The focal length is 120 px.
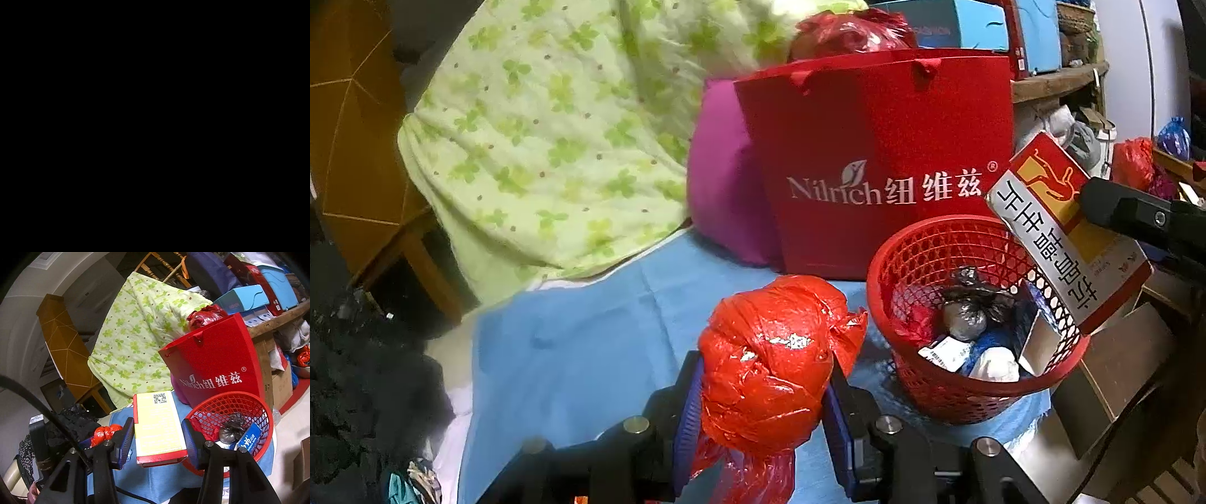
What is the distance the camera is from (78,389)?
4.084 ft

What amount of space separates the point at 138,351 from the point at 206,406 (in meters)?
1.025

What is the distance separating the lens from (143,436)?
0.103 metres

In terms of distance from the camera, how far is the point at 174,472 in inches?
12.33

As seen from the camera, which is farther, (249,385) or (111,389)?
(111,389)

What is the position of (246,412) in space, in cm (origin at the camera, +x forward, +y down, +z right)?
(26.3, 6.7, 25.3)

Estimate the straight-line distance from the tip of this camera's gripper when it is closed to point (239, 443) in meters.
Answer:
0.177

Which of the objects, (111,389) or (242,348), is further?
(111,389)

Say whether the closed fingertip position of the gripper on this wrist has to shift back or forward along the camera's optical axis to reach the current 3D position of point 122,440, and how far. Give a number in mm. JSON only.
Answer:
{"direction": "back", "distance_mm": 48}

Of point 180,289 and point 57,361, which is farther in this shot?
point 57,361

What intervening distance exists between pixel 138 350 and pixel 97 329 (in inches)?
127.00

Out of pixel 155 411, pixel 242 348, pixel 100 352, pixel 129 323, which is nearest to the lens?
pixel 155 411

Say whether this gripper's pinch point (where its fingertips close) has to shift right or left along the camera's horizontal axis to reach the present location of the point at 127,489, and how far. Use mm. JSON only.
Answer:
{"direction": "left", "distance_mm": 111}

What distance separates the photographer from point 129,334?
115.0 centimetres

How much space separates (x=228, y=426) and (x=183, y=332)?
24.69 inches

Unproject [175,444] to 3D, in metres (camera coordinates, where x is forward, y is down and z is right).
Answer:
(0.096, 0.049, 0.016)

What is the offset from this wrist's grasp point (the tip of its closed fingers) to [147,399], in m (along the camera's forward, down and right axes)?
(0.002, -0.024, -0.012)

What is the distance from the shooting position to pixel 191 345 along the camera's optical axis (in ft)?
0.946

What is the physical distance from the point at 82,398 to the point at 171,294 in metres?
1.442

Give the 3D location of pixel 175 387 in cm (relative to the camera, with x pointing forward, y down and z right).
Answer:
(67.4, -0.6, 10.5)

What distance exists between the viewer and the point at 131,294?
990 mm

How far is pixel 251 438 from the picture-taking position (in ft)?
0.563

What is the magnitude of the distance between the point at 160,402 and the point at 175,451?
55mm

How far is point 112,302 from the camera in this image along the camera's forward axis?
260.6cm

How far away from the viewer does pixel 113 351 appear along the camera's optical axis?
123.8 centimetres

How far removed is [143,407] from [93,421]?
1152 mm

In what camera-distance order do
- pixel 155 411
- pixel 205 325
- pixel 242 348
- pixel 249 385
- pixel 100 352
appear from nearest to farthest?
1. pixel 155 411
2. pixel 242 348
3. pixel 249 385
4. pixel 205 325
5. pixel 100 352
